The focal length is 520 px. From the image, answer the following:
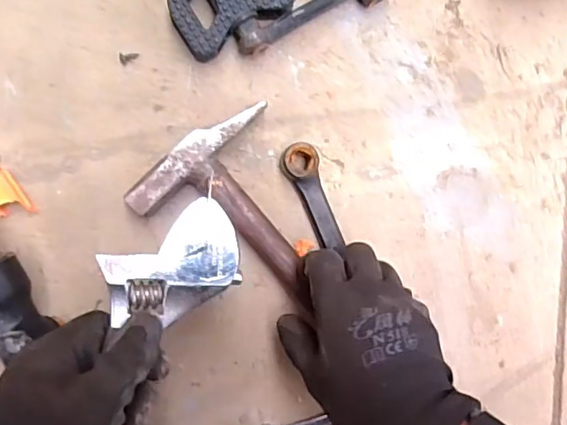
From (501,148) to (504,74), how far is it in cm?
6.1

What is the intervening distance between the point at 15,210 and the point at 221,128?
0.163 m

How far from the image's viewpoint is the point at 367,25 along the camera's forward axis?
0.411 metres

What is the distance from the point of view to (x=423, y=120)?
41.7 cm

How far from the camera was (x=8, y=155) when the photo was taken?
0.392 m

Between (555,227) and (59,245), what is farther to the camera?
(555,227)

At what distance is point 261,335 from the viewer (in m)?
0.410

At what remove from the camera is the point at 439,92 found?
419 mm

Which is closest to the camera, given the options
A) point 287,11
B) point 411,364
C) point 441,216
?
point 411,364

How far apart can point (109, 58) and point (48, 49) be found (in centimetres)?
4.4

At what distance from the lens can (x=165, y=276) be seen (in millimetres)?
307

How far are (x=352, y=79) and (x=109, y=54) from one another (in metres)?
0.184

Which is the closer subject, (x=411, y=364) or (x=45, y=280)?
(x=411, y=364)

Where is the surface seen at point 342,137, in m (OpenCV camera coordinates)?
(0.047, -0.059, 0.413)

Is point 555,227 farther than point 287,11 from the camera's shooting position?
Yes

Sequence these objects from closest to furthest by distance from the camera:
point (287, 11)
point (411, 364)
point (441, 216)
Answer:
point (411, 364), point (287, 11), point (441, 216)

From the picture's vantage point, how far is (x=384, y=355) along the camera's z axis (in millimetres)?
302

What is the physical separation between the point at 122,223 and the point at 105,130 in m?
0.071

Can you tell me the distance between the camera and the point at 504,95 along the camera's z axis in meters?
0.427

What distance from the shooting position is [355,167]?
41.4cm

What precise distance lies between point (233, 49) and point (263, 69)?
27 millimetres

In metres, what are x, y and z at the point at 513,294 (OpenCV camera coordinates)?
(0.192, 0.068, 0.431)

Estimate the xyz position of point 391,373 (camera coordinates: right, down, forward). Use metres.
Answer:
(0.062, 0.092, 0.297)
